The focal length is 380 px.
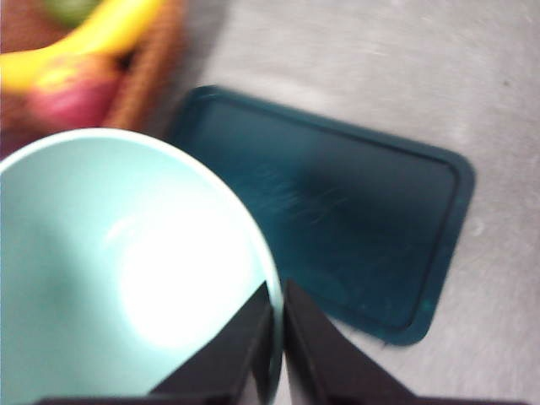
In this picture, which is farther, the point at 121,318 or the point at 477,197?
the point at 477,197

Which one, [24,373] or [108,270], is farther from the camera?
[108,270]

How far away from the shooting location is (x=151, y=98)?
370mm

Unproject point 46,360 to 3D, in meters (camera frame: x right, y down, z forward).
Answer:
(-0.094, 0.065, 0.156)

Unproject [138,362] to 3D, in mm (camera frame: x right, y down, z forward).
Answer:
(-61, 71, 168)

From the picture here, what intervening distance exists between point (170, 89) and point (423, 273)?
290 mm

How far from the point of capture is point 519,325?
10.75 inches

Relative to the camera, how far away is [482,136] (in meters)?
0.310

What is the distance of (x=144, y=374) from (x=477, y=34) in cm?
36.0

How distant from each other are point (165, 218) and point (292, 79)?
233 millimetres

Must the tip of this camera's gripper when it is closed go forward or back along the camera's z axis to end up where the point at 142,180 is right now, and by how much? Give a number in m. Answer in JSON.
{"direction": "forward", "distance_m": 0.036}

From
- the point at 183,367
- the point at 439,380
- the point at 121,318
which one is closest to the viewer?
the point at 183,367

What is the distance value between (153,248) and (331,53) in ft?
0.867

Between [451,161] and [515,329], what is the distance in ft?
0.430

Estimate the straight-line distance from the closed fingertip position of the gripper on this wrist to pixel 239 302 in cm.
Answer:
4.6

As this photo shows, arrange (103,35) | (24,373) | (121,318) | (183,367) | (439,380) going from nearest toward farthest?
1. (183,367)
2. (24,373)
3. (121,318)
4. (439,380)
5. (103,35)

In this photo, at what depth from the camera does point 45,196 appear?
0.504 feet

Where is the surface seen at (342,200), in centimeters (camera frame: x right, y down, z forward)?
(5.5, -0.1, 31.8)

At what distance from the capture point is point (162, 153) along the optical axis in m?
0.138

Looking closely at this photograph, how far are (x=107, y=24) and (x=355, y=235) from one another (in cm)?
28.0

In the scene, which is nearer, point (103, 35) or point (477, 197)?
point (477, 197)

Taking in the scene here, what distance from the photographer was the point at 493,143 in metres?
0.307

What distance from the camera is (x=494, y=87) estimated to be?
1.044ft

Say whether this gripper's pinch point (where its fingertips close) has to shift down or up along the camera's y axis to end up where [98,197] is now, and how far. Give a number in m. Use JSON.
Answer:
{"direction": "up", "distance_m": 0.032}

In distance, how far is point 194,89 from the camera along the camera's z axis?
1.214ft

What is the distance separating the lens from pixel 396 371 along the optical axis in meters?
0.282

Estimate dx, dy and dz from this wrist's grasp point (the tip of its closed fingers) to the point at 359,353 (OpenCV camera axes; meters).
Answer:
(0.016, 0.002, -0.044)
